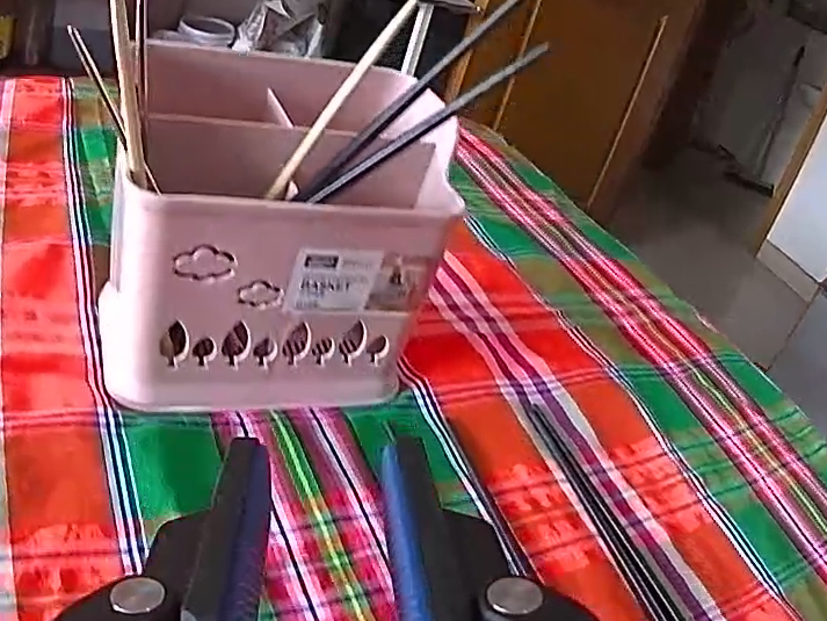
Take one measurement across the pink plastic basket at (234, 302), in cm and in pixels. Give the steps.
Actual span ≈ 17.0 cm
Edges: (265, 408), (302, 59)
Span in pixels = sqrt((302 - 265)^2 + (408 - 59)^2) = 351 px
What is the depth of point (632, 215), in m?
2.64
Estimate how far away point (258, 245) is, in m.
0.28
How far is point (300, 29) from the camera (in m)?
1.58
